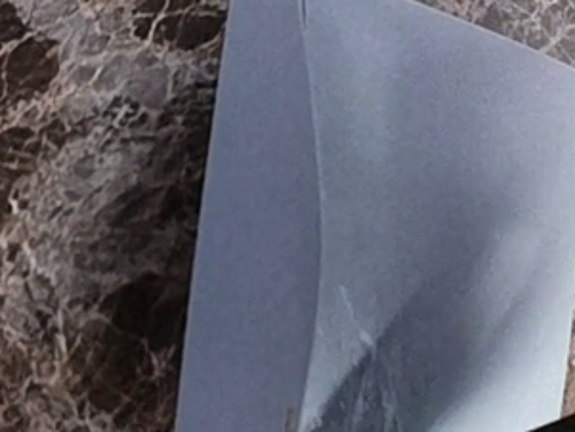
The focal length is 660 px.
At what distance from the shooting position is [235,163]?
128mm

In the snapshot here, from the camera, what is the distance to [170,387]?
0.418ft

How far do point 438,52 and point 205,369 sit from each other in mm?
96

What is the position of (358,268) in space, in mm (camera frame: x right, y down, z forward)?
(16, 12, 145)

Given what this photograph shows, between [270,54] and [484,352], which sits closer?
[270,54]

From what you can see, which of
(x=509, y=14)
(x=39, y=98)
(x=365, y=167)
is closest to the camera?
(x=39, y=98)

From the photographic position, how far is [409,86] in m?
0.155

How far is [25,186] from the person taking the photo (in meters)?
0.118

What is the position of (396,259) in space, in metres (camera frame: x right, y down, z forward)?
(0.025, 0.010, 0.150)

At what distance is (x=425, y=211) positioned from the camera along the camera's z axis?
15.4cm

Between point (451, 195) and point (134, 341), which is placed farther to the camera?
point (451, 195)

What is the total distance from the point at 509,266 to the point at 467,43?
0.059 metres

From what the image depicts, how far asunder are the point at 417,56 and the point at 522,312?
0.236ft

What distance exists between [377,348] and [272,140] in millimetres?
54

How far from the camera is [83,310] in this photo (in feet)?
0.397

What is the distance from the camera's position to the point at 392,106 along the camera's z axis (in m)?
0.152

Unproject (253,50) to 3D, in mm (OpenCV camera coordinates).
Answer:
(-7, -34, 133)

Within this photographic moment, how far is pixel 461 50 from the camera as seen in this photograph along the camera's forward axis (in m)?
0.162

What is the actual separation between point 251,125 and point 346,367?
57 millimetres

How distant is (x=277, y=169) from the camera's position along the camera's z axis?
0.126 meters

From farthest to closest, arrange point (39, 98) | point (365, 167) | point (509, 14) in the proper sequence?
1. point (509, 14)
2. point (365, 167)
3. point (39, 98)

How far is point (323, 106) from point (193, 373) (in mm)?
64
